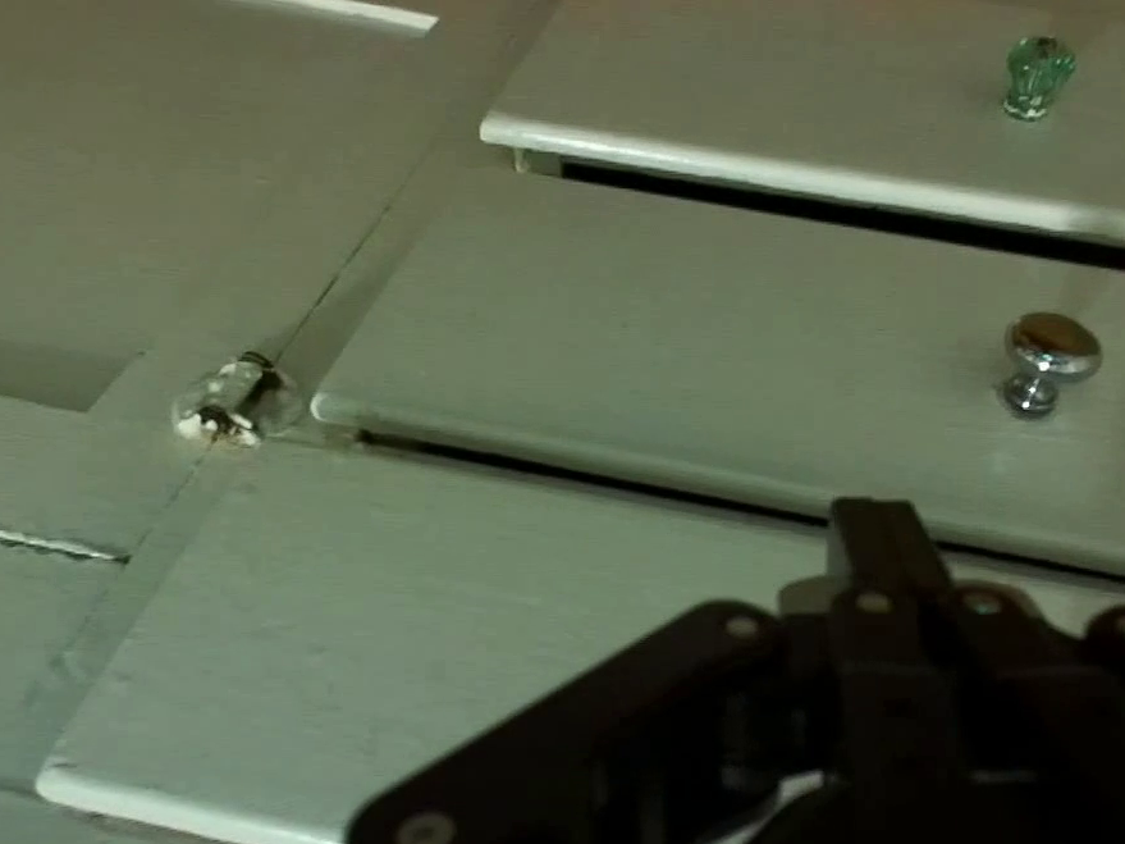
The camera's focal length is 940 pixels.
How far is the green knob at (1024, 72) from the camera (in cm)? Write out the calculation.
True size ≈ 2.7 cm
Opposite edges: (1006, 60), (1058, 94)
Size in the image = sqrt((1058 - 1006)^2 + (94 - 60)^2) = 62 px
Distance = focal length * true size / size in the image = 940 * 2.7 / 62 = 40.9 cm
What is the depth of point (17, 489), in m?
0.285
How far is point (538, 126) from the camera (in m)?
0.382
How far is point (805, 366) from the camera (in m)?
0.314
